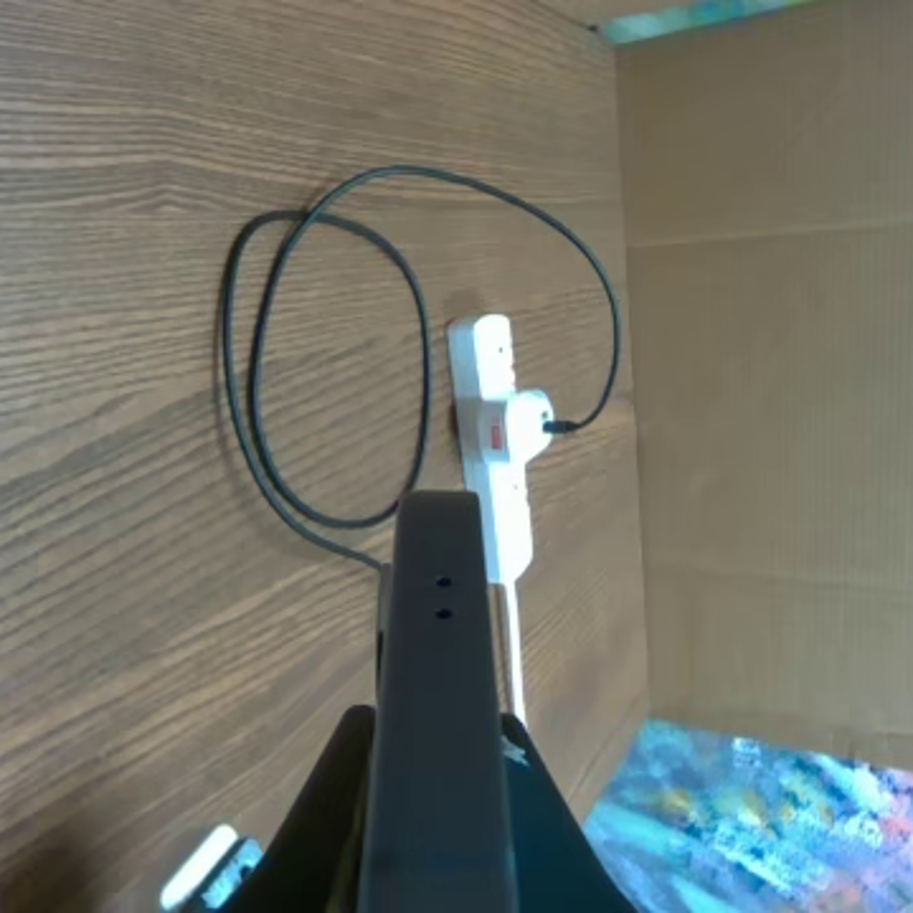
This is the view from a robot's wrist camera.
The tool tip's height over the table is 266 millimetres.
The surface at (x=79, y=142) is 0 millimetres above the table.
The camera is 315 millimetres above the table.
